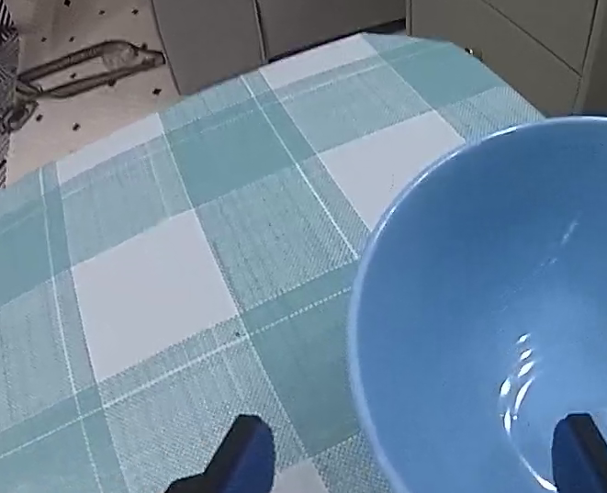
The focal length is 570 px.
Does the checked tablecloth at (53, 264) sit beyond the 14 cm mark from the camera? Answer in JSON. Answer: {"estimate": true}
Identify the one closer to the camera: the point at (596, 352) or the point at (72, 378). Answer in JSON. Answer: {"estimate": "point at (596, 352)"}
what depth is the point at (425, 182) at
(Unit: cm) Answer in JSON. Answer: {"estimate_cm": 17.1}
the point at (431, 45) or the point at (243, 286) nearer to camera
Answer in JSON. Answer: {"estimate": "point at (243, 286)"}
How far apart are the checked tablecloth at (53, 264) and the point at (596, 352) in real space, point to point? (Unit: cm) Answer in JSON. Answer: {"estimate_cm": 28.0}
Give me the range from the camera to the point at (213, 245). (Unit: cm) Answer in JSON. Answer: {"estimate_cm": 28.9}
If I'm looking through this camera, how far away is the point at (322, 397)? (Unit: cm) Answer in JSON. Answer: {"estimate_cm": 22.8}
